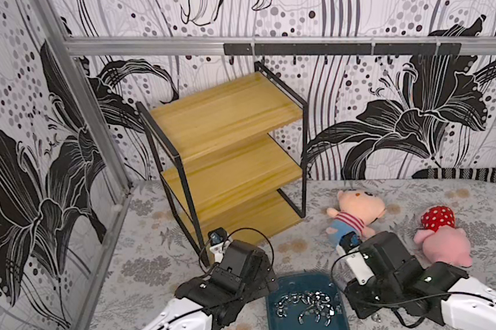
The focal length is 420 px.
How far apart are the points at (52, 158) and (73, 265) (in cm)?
26.3
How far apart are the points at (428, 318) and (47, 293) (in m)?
0.795
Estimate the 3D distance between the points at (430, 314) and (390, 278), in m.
0.078
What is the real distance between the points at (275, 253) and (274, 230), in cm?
7.1
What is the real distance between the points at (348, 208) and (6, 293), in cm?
74.9
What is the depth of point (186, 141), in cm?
83.6
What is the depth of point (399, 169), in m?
1.247
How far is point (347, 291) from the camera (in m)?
0.745
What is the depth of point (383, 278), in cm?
67.2
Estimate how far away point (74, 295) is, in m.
1.019
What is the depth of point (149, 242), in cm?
110.4
